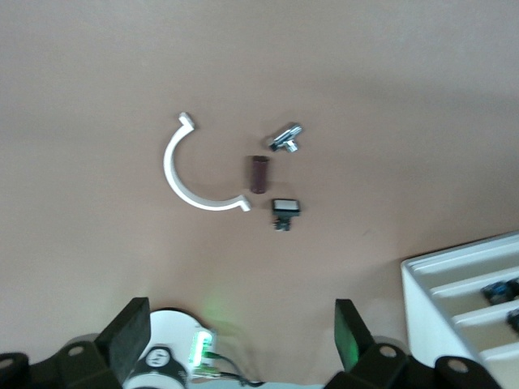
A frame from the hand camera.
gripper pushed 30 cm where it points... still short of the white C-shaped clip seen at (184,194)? yes
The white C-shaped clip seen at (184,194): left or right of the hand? left
